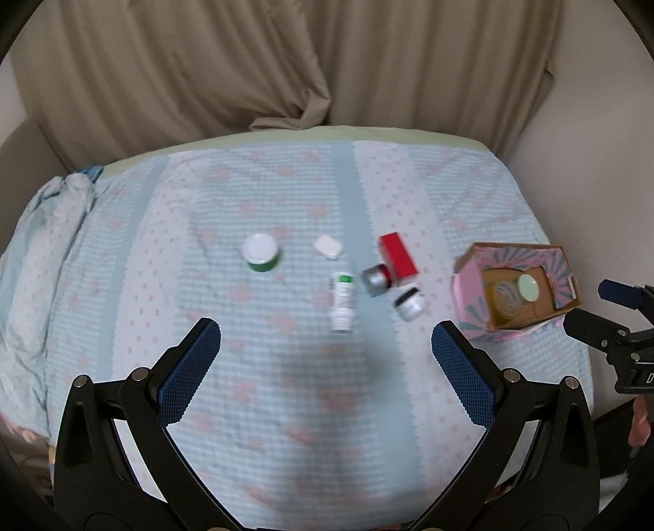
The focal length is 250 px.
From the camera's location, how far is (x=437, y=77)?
65.0 cm

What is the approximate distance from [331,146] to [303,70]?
26.7cm

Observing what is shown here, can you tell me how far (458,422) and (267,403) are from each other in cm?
35.6

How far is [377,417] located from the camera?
36.2cm

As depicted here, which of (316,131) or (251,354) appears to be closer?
(251,354)

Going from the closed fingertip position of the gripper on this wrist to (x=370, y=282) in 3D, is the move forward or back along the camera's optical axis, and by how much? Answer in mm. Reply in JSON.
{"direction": "forward", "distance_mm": 342}

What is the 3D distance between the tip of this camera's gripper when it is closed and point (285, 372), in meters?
0.338

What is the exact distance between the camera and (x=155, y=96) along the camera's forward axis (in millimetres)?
605

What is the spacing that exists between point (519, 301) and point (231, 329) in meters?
0.614

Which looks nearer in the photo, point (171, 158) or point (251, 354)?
point (251, 354)

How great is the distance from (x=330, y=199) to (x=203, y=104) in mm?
629

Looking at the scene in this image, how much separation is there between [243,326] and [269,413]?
0.174 meters

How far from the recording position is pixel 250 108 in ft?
2.475

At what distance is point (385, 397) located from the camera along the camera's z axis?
38.4cm

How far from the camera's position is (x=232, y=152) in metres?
0.709

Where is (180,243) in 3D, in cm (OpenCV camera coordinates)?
(-35.7, -2.0, 53.8)

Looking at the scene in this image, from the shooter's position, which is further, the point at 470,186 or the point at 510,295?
the point at 470,186

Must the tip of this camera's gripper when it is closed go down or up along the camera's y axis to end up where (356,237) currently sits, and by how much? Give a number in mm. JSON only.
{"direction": "up", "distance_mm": 67}

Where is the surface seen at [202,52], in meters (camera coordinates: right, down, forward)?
(-0.387, -0.618, 0.522)

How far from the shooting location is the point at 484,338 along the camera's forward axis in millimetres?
407

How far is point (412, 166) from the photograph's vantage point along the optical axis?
27.63 inches

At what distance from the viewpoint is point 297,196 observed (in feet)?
2.062

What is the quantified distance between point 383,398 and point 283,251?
36.2 centimetres

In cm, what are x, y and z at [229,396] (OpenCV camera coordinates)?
(-17.5, 25.8, 37.2)

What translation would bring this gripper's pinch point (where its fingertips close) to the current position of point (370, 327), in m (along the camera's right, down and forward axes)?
(0.082, 0.110, 0.328)
